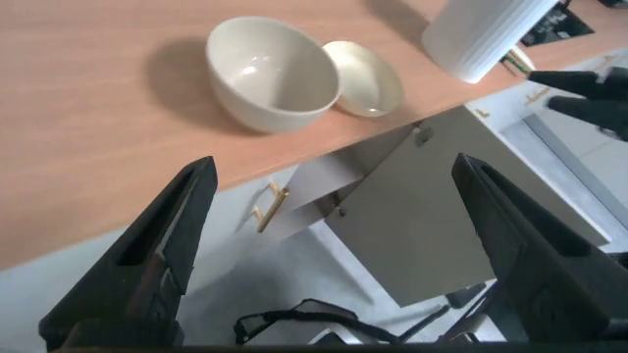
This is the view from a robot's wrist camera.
- deep bowl (x, y): [275, 73]
- range to the surface at [324, 278]: 114.9 centimetres
